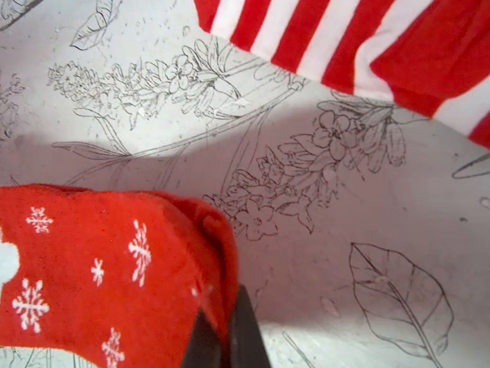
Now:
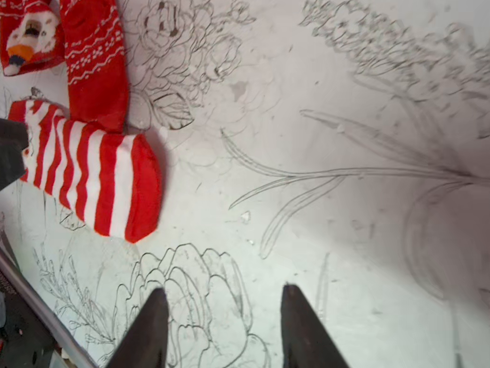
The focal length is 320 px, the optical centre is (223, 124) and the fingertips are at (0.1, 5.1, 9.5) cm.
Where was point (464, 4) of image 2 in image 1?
[117, 53]
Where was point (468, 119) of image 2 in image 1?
[125, 120]
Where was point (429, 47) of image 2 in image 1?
[105, 81]
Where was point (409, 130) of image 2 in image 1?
[103, 138]
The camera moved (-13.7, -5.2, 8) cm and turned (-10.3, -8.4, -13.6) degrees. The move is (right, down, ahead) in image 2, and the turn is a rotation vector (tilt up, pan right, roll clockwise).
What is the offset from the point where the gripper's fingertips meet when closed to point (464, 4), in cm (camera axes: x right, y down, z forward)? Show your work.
Match in image 1: (117, 53)
Lens distortion: small
Without the rotation = (117, 53) rotated by (10.3, 8.4, 13.6) degrees = (189, -25)
Shift in x = 189 − 464 = -275 px
Pixels from centre = 189 − 223 = -34 px
Depth = (focal length × move right − pixels from centre × move ahead) / shift = (320 × (-13.7) − (-34) × 8) / (-275) = (-4384 − (-272)) / (-275) = -4112 / (-275) = 15.0 cm
Right of the camera ≈ 11.4 cm
Down from the camera ≈ -5.2 cm
From the fingertips = (right, down, depth) − fingertips = (11.4, -5.2, 15.0) − (0.1, 5.1, 9.5) = (11.3, -10.3, 5.5) cm
Would the fingertips close on that exact spot? no
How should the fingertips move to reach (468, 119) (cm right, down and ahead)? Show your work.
Match in image 1: (125, 120)
Lens distortion: small
Without the rotation = (125, 120) rotated by (10.3, 8.4, 13.6) degrees = (183, 46)
Shift in x = 183 − 468 = -285 px
Pixels from centre = 183 − 223 = -40 px
Depth = (focal length × move right − pixels from centre × move ahead) / shift = (320 × (-13.7) − (-40) × 8) / (-285) = (-4384 − (-320)) / (-285) = -4064 / (-285) = 14.3 cm
Right of the camera = (x − centre x) × depth / focal length = (468 − 223) × 14.3 / 320 = 10.9 cm
Down from the camera = (y − centre y) × depth / focal length = (119 − 124) × 14.3 / 320 = -0.2 cm
From the fingertips = (right, down, depth) − fingertips = (10.9, -0.2, 14.3) − (0.1, 5.1, 9.5) = (10.8, -5.3, 4.8) cm
Would the fingertips close on that exact spot? no
